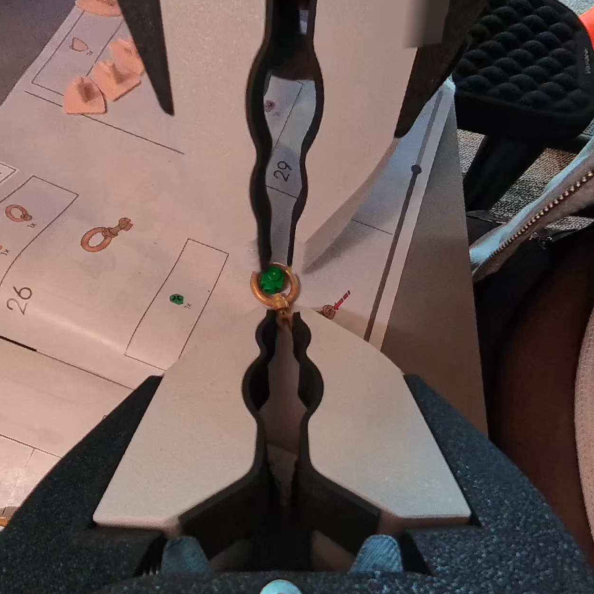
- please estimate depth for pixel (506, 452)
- 19.0 cm.
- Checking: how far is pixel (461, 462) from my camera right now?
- 7.1 cm.
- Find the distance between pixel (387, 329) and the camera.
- 15.4 cm.
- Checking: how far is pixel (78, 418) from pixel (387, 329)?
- 11.7 cm.
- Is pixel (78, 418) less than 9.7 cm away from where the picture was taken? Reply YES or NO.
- NO.
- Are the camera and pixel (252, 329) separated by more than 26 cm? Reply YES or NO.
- NO.
